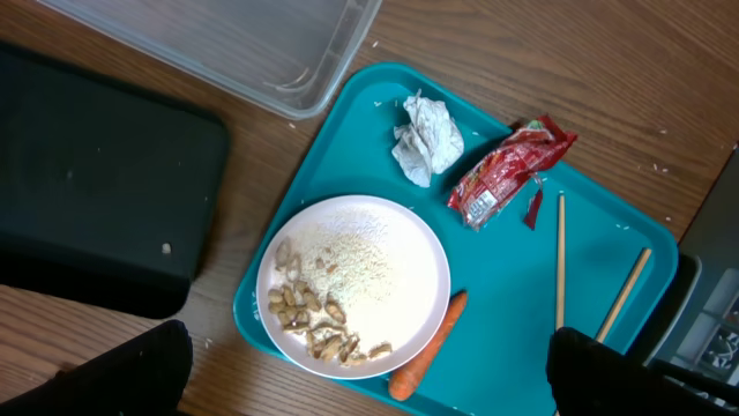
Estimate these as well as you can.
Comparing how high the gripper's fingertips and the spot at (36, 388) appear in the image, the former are higher.
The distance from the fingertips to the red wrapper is 12.2 in.
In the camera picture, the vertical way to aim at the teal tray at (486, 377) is down.
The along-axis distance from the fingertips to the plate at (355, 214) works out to 9.8 in.
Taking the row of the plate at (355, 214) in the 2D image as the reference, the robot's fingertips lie below it.
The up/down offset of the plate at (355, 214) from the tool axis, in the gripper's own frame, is 3.5 in down.
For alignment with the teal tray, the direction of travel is right.
